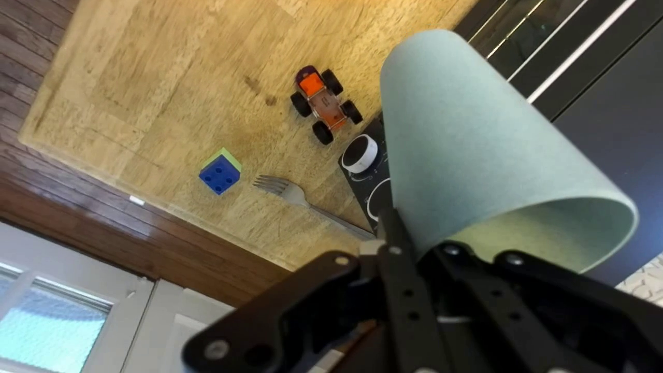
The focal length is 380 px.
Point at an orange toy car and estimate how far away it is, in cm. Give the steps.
Pixel: (314, 100)
Edges: (300, 70), (339, 126)
Size in pixels = sqrt((339 - 300)**2 + (126 - 70)**2) = 68 px
True size ~ 7.5 cm
Distance = focal length * true size / size in pixels = 380 * 7.5 / 68 = 41.9 cm
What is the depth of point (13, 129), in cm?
129.5
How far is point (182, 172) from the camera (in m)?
0.463
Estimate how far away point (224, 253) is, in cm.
169.3
